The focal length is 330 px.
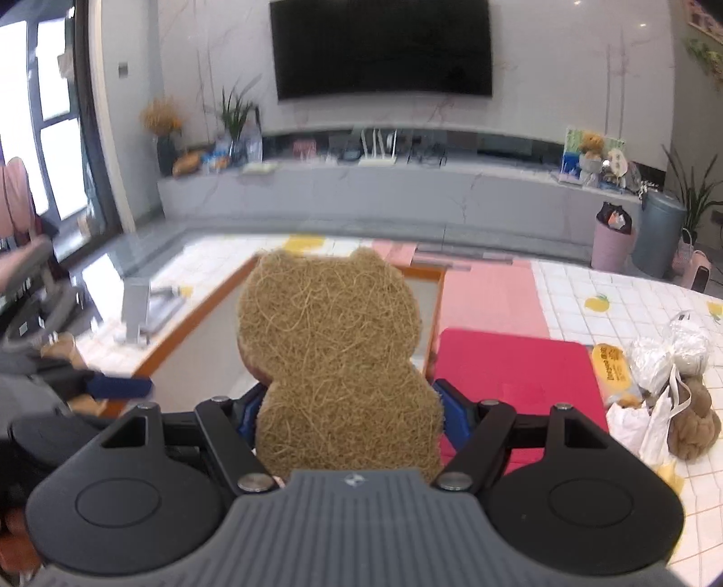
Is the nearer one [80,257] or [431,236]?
[431,236]

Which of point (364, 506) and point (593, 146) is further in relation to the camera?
point (593, 146)

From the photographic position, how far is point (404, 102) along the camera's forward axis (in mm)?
1601

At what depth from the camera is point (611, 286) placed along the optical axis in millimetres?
463

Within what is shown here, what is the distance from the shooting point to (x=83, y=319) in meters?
1.246

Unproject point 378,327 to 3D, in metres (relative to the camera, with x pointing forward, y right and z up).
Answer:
(0.116, 0.008, -0.008)

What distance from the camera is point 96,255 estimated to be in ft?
6.203

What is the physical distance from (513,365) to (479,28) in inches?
68.91

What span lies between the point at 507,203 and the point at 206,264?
1444 mm

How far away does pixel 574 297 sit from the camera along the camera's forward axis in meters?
0.451

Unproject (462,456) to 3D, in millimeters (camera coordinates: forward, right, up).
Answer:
(66, 23, -33)

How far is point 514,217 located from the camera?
1.541m

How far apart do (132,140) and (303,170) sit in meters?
1.465

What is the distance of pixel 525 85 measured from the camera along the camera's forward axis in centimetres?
133.3

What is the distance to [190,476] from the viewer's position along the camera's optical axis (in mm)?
53

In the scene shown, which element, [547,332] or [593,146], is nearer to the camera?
[547,332]

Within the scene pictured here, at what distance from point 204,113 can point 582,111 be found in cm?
238.8

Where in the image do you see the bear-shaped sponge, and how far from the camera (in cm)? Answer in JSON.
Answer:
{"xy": [335, 357], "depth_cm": 10.8}
